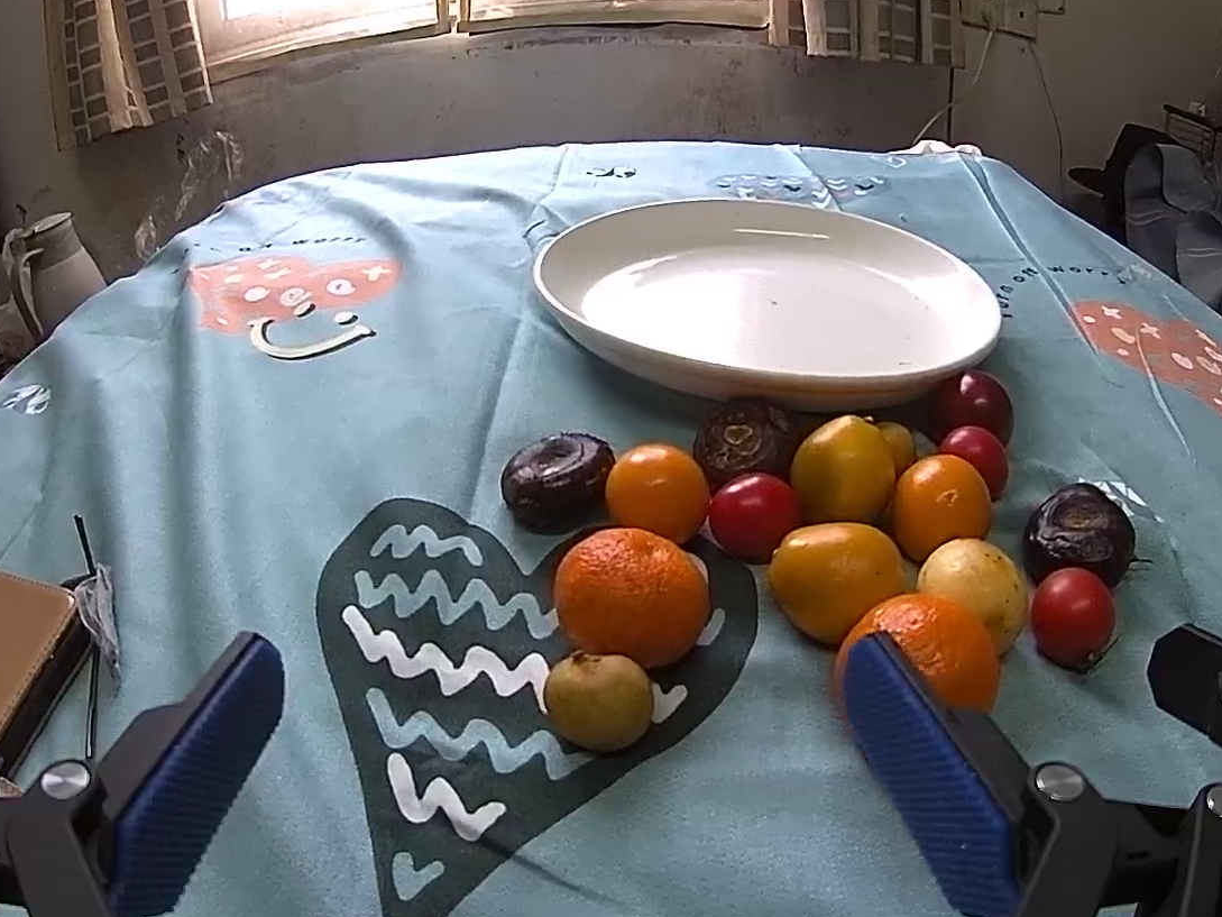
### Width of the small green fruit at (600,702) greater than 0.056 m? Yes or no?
no

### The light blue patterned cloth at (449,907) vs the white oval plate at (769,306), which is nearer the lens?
light blue patterned cloth

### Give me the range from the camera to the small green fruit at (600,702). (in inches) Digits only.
6.5

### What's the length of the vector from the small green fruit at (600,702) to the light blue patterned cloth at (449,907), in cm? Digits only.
6.5

